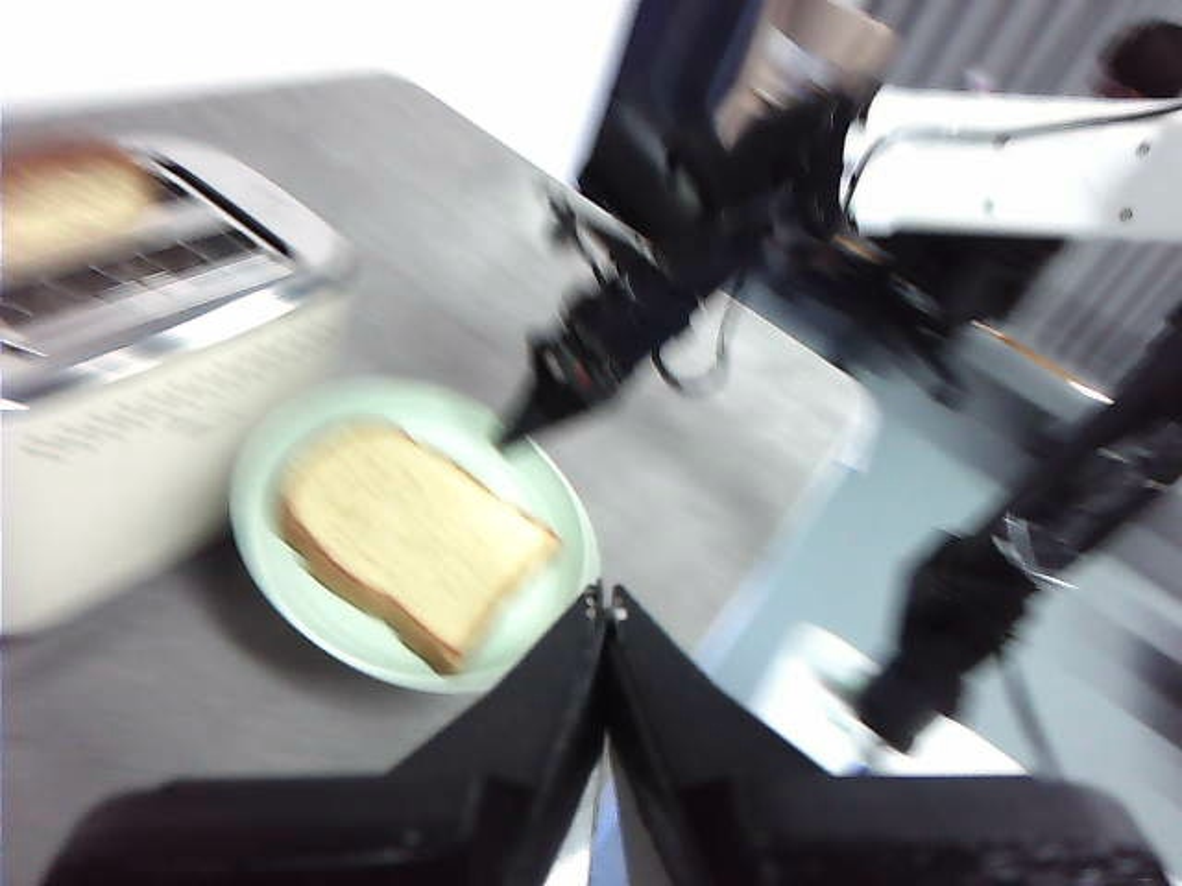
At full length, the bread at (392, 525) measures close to 154 mm.
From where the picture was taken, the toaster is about 379 mm away.
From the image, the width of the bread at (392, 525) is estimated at 109 mm.
